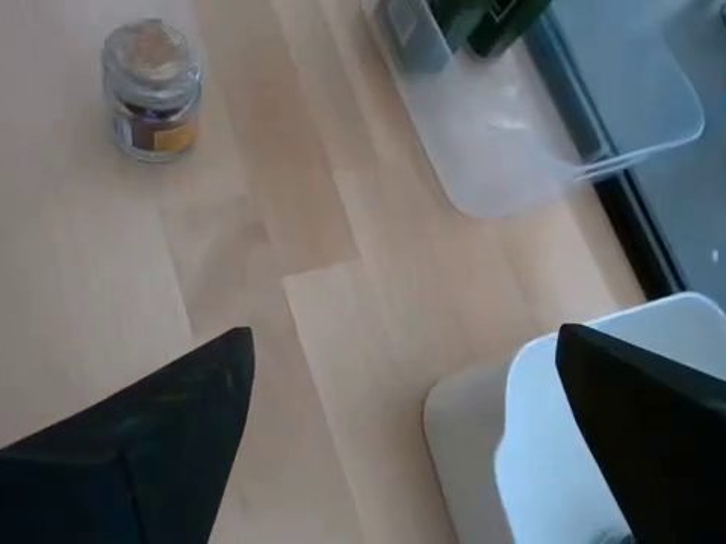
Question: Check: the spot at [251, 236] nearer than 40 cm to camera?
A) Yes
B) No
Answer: A) Yes

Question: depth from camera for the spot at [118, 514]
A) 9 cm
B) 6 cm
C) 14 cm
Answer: B) 6 cm

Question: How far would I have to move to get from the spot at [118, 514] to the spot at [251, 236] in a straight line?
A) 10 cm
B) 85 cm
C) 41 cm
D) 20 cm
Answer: D) 20 cm

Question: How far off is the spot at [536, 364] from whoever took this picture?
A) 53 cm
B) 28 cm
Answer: B) 28 cm

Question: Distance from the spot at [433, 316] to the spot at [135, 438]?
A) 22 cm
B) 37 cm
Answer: A) 22 cm

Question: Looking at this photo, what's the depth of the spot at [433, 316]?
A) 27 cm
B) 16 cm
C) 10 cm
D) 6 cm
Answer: A) 27 cm

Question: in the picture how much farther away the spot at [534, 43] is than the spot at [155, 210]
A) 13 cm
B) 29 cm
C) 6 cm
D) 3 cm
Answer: A) 13 cm

